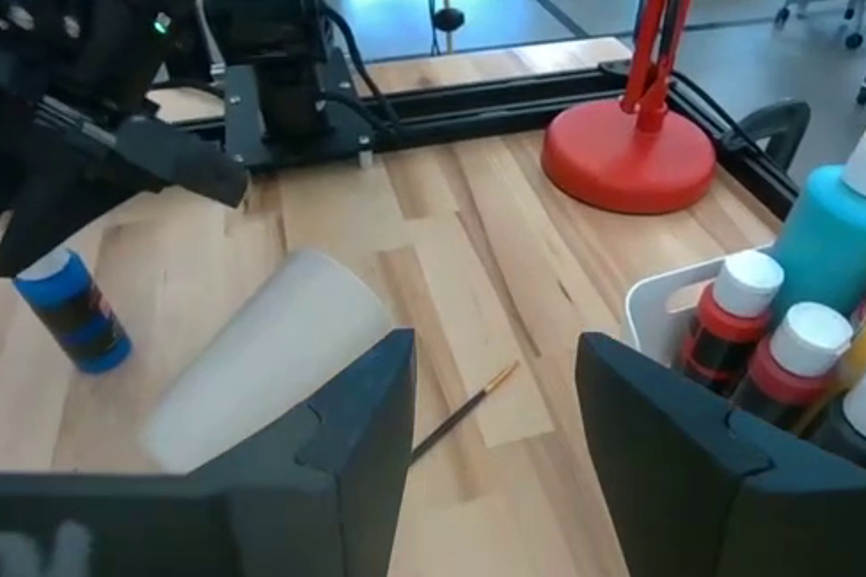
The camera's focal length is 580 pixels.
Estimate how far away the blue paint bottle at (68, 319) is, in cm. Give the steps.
Actual size ≈ 3.3 cm
Endpoints: (51, 332), (101, 296)
Apparent size = √((101 - 51)² + (332 - 296)²) = 62 px
Depth = focal length · actual size / apparent size = 580 · 3.3 / 62 = 30.9 cm
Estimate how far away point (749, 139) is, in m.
0.495
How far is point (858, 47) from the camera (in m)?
2.695
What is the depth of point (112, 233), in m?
0.446
